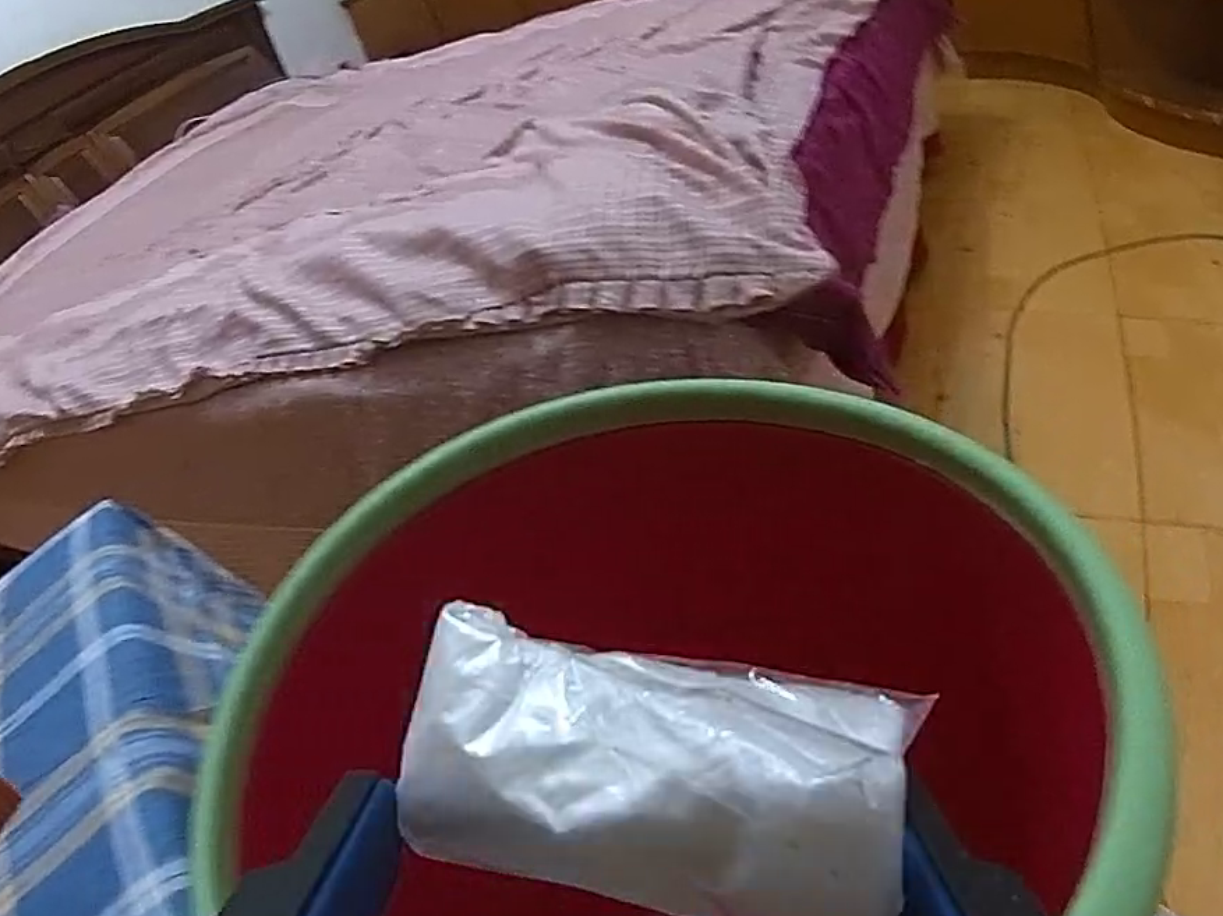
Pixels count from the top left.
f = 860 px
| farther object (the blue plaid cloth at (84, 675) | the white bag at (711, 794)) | blue plaid cloth |
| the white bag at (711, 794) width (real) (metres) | 0.03 |
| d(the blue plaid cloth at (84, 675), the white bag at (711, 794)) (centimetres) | 32 |
